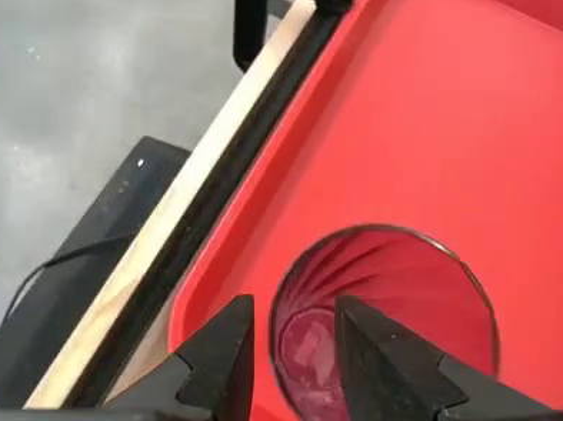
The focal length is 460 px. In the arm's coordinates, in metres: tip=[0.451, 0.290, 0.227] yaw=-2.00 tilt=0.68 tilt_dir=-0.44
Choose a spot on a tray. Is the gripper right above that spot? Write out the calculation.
Tray: at (493, 124)
Spot straight below the gripper: (283, 345)
Gap right in the image: about 0.191 m
Gap up in the image: about 0.196 m
Image right, in the arm's axes = (cos(yaw), sin(yaw)) = (cos(-2.00), sin(-2.00)) = (-0.416, -0.909)
Image up, in the arm's axes = (-sin(yaw), cos(yaw)) = (0.909, -0.416)
Move = gap right * image right + gap up * image up = 0.191 * (-0.416, -0.909) + 0.196 * (0.909, -0.416) = (0.099, -0.255) m
Target = tip + move = (0.451, 0.290) + (0.099, -0.255) = (0.550, 0.035) m
Distance to move = sqrt(0.099^2 + (-0.255)^2) = 0.274 m
Lined up (within 0.02 m)? 0.274 >= 0.02, so no
